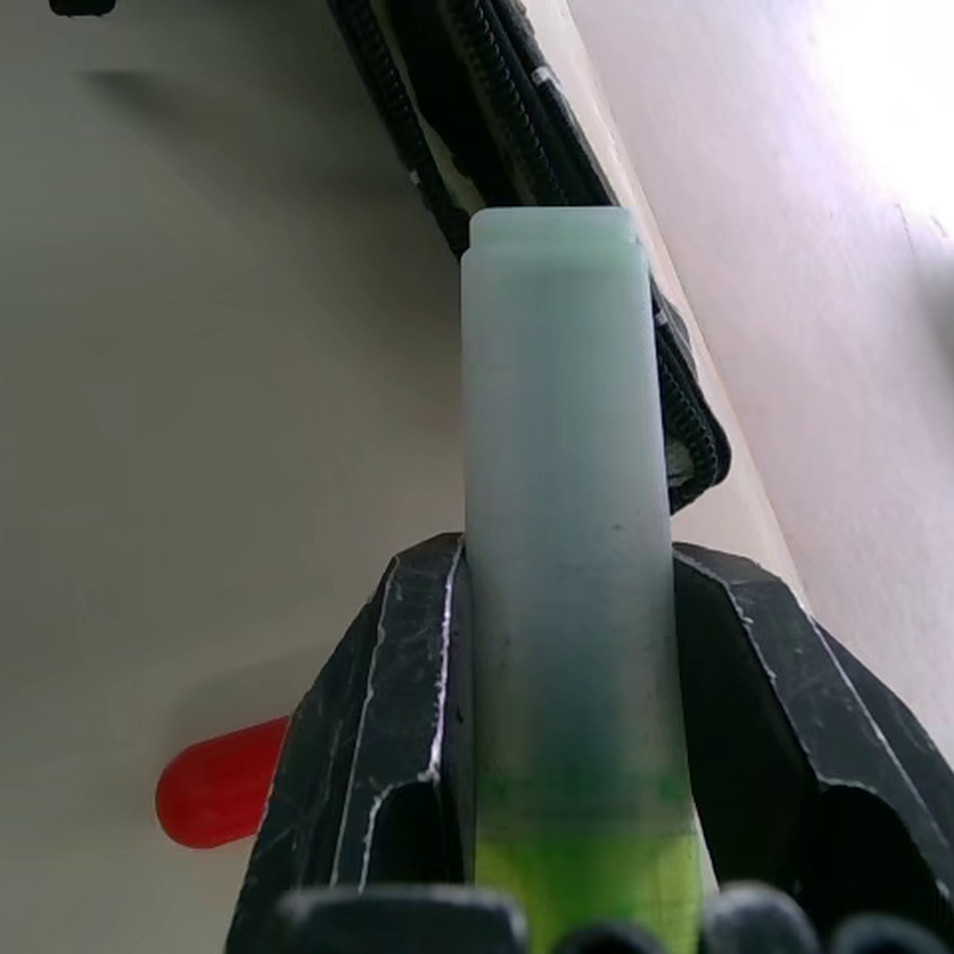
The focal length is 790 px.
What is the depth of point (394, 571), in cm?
8.2
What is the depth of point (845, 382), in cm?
30.1
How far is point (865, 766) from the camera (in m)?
0.06
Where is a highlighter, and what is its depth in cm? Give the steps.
Location: (563, 539)
Edge pixels: (471, 584), (672, 578)
Apparent size = √((672 − 471)² + (584 − 578)²) = 201 px
Real size ≈ 2.1 cm
Distance from the camera = focal length × real size ÷ apparent size = 790 × 2.1 ÷ 201 = 8.3 cm
